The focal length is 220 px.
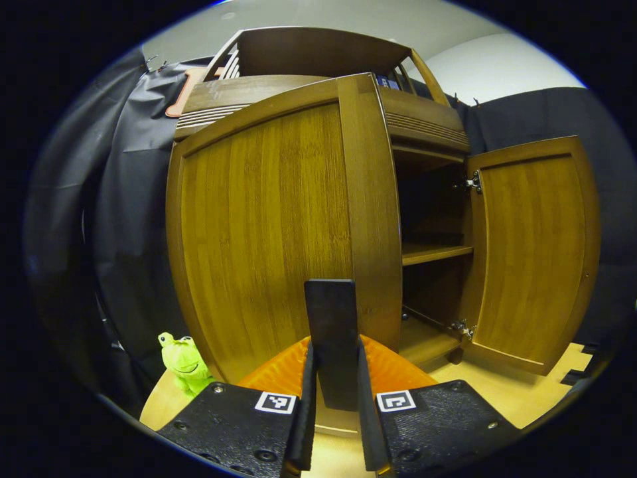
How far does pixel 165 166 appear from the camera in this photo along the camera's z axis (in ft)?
1.614

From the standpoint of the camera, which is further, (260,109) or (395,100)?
(395,100)

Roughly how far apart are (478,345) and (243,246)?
0.524 meters

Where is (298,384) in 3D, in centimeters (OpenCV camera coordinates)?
(-1.1, 7.5, 7.5)

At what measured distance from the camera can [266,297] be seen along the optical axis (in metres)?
0.162

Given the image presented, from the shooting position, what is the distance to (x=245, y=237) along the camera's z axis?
16.4 cm

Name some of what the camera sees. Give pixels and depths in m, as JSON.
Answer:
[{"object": "green frog toy", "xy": [185, 362], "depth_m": 0.286}]

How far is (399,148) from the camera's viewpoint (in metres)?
0.303

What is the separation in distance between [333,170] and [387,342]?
0.496 feet

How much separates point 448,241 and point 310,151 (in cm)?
41.9

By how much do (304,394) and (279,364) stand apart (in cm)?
3.3

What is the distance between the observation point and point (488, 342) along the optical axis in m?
0.298

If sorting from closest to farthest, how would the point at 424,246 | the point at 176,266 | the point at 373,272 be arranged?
1. the point at 373,272
2. the point at 176,266
3. the point at 424,246

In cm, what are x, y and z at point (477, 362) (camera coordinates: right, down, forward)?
(43.0, 39.0, 36.0)

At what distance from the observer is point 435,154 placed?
0.318 m

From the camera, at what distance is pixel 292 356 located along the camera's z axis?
10.5cm

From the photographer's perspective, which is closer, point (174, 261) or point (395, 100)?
point (174, 261)

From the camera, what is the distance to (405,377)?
0.073 metres
